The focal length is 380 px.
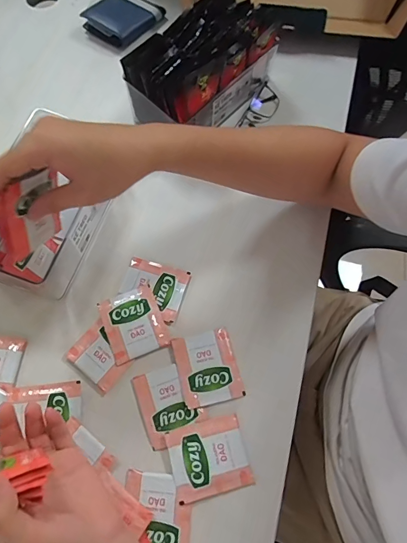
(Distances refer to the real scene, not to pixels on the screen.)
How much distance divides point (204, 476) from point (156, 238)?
0.883 feet

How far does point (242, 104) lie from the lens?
547 mm

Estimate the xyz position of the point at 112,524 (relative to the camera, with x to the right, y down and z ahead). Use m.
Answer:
(-0.078, 0.216, 0.328)

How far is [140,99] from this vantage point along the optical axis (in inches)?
18.86

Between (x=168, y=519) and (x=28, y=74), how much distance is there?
667 mm

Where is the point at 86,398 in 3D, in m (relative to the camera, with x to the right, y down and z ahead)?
(-0.126, 0.136, 0.404)

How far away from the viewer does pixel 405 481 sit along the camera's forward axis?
1.145ft

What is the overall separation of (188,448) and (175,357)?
0.091m

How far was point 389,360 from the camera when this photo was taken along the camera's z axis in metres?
0.395

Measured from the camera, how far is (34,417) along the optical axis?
34.2 cm

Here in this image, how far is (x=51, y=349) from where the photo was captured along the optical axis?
1.393 ft

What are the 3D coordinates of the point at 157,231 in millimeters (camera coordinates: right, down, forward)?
(-59, -51, 480)

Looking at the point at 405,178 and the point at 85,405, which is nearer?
the point at 405,178

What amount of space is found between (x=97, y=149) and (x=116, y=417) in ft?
0.891

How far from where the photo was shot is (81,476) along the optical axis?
1.129 ft

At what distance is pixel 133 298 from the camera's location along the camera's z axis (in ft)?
1.439

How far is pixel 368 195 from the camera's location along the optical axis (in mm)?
367

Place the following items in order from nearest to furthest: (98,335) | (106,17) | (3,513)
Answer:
(3,513), (98,335), (106,17)

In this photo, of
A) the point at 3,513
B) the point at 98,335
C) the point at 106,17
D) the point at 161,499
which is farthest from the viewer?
the point at 106,17

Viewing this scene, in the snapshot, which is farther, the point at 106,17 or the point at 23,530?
the point at 106,17

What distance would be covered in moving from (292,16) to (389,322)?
18.73 inches

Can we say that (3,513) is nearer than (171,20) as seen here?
Yes

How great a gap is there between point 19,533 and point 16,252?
216 mm
